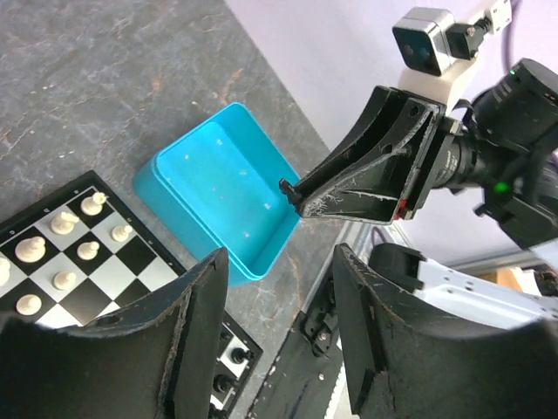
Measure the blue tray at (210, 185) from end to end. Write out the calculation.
Real size ≈ 20.1 cm
Edge pixels: (182, 138), (275, 259)
Size in pixels = sqrt((275 - 182)^2 + (259 - 138)^2) = 153 px
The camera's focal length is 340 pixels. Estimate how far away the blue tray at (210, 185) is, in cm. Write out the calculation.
Distance from the camera = focal length * real size / size in pixels = 340 * 20.1 / 153 = 44.7 cm
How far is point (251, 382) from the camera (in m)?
0.408
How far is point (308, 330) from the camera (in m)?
0.488
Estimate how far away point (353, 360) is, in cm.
10.5
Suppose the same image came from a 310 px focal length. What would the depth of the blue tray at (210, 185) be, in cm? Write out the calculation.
Distance from the camera = focal length * real size / size in pixels = 310 * 20.1 / 153 = 40.7 cm
